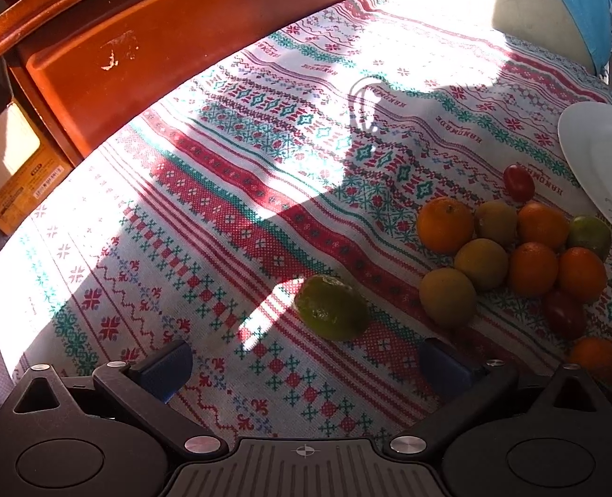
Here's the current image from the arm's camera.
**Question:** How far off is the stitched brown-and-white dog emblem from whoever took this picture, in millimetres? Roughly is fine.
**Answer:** no stitched brown-and-white dog emblem in view

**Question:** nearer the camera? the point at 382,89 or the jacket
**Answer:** no jacket in view

**Question:** Find a separate green fruit and give the pixel.
**Answer:** 331,307

